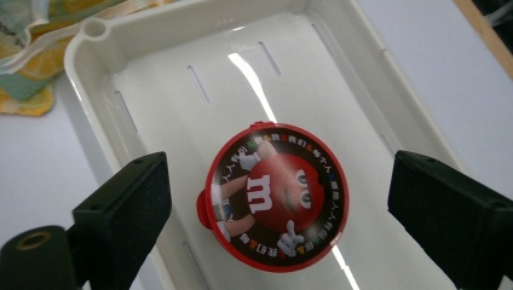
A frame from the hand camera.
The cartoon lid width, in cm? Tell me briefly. I'd put it at 6.3 cm.
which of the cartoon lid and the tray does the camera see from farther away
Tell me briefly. Farther: the tray
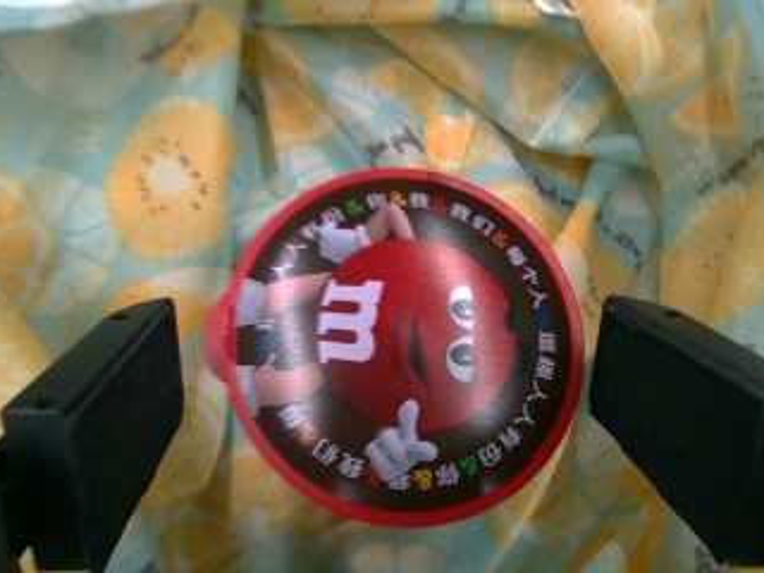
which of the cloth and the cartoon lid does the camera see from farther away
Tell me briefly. Farther: the cloth
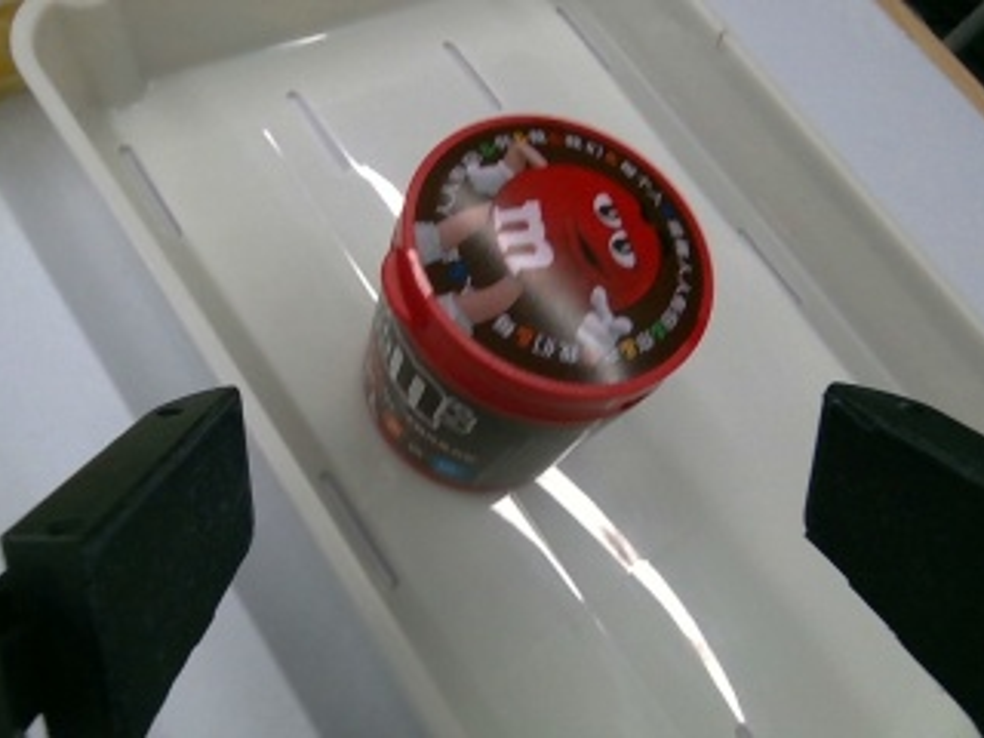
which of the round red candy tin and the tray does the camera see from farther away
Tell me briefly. Farther: the tray
